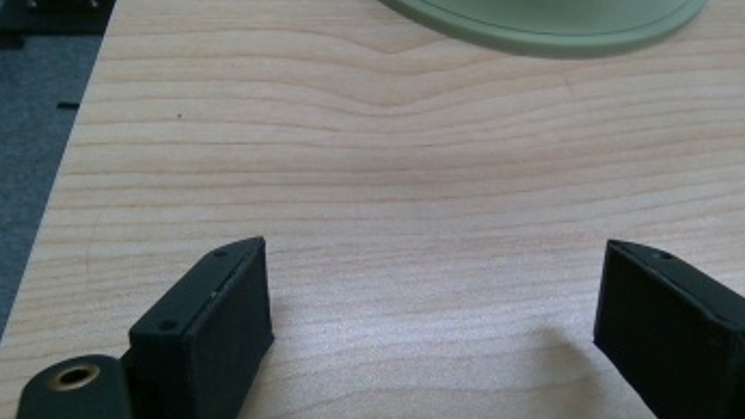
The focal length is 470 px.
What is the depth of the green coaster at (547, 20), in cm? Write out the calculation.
Actual span: about 10.2 cm
Edge pixels: (413, 19), (692, 19)
Span in the image = 692 - 413 = 279 px
Distance from the camera = focal length * actual span / span in the image = 470 * 10.2 / 279 = 17.2 cm
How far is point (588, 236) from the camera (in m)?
0.12
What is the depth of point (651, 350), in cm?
7.8
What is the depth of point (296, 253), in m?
0.11
